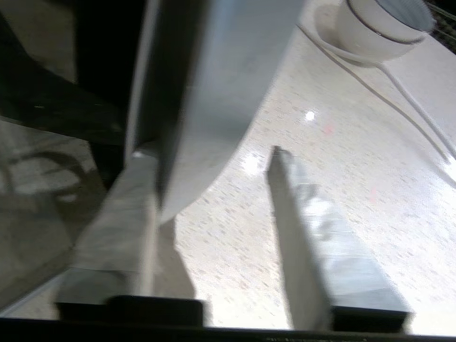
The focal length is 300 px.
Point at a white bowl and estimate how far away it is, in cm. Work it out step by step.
Position in the image: (364, 42)
Opposite edges: (337, 18), (400, 55)
Apparent size = sqrt((400 - 337)^2 + (55 - 18)^2) = 73 px
Physical size ≈ 8.8 cm
Distance from the camera = focal length * physical size / apparent size = 300 * 8.8 / 73 = 36.2 cm
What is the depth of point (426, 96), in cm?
41.6
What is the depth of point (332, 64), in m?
0.401
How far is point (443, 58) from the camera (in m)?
0.465
